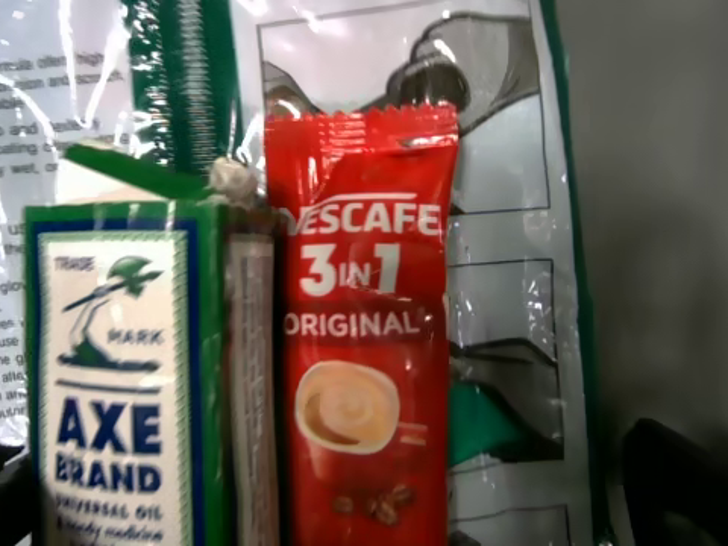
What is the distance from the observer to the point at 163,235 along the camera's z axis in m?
0.069

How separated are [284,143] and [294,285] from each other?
0.025m

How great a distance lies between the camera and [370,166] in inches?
3.35

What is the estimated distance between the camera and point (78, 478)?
7.0cm

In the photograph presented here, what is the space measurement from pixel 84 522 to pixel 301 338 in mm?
40

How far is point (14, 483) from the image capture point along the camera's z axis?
0.225ft

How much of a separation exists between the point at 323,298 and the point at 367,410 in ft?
0.064

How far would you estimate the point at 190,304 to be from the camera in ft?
0.227

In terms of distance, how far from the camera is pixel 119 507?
6.9 cm

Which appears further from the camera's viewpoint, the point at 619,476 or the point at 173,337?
the point at 619,476

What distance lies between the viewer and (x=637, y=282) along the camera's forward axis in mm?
92

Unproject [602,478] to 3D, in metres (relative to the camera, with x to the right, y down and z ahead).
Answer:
(0.044, 0.038, 0.089)

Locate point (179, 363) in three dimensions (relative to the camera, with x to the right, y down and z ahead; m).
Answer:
(-0.026, 0.013, 0.069)

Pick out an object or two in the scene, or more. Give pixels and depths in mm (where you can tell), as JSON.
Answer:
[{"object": "box", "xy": [129, 378]}, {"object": "sachet", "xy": [364, 317], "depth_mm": 81}]

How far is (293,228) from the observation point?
84 mm

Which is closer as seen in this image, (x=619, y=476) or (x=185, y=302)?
(x=185, y=302)

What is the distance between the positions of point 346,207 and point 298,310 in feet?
0.062
